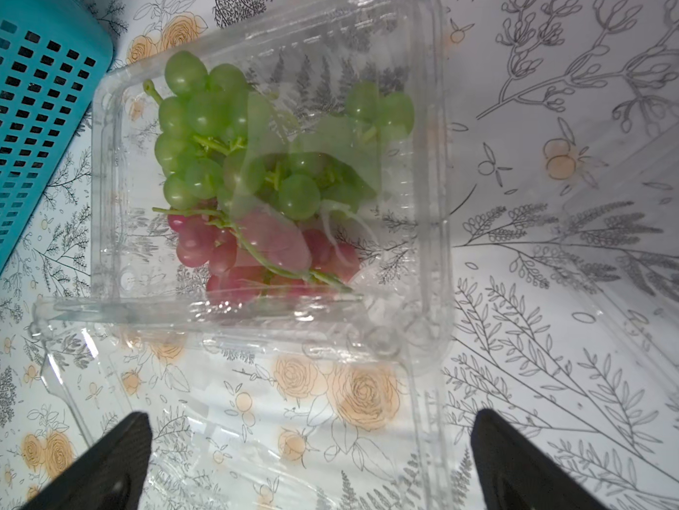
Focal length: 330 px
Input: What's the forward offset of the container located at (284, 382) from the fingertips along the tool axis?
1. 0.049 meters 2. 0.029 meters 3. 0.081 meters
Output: 3.
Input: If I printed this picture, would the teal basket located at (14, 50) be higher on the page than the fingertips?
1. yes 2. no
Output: 1.
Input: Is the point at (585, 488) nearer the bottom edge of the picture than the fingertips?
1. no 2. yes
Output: 2.
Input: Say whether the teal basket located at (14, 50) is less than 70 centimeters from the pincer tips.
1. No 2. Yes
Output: 2.
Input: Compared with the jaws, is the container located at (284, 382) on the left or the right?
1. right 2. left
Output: 2.
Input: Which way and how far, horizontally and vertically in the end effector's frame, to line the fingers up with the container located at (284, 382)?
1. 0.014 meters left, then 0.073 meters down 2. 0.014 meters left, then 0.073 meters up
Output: 1.
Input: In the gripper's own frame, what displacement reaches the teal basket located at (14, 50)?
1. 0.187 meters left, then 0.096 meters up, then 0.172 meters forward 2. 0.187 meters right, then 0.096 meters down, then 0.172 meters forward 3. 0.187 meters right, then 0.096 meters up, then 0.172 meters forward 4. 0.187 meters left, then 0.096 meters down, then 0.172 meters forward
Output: 1.
